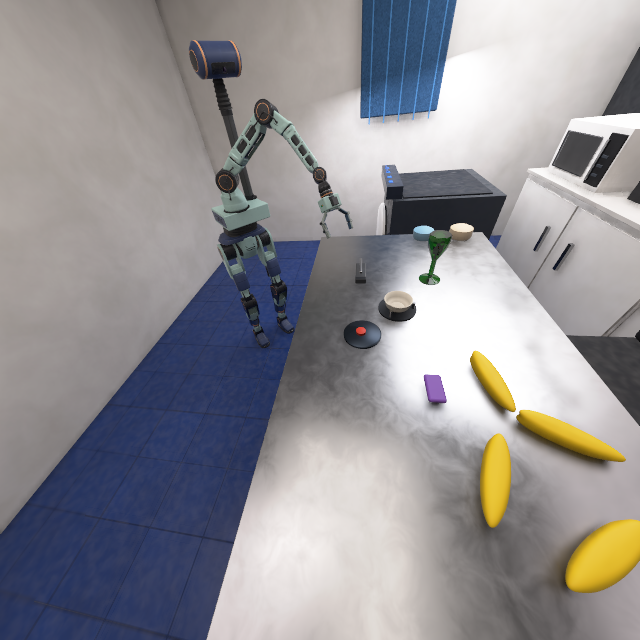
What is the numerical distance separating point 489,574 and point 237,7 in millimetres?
3692

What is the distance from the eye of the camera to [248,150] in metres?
1.159

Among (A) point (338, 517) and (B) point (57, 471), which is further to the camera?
(B) point (57, 471)

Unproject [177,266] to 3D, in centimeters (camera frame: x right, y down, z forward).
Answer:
(-144.5, -54.2, 243.5)

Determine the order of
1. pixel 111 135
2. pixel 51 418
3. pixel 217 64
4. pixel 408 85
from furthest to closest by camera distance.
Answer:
pixel 408 85
pixel 111 135
pixel 51 418
pixel 217 64

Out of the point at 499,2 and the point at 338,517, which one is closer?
the point at 338,517

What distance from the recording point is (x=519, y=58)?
2.053m

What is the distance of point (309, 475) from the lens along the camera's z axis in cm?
58.7

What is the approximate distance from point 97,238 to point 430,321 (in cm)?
220.7

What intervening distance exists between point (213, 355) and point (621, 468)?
217.1cm

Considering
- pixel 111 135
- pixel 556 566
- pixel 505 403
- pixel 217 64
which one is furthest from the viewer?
pixel 111 135

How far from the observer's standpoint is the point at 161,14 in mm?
2149

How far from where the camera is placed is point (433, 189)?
1893mm

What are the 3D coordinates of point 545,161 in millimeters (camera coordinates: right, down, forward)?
(2348, -1650, 2501)

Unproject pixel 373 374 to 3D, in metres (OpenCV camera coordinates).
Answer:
(0.173, 0.176, 0.776)

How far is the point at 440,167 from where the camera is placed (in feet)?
8.709

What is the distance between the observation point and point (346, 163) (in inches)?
108.07

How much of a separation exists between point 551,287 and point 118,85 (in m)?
3.587

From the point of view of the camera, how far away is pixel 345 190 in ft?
9.646

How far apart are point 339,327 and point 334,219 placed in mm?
2642

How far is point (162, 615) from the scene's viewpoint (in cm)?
100.6

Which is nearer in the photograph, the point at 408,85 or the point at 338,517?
the point at 338,517

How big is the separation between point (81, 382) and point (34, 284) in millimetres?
669
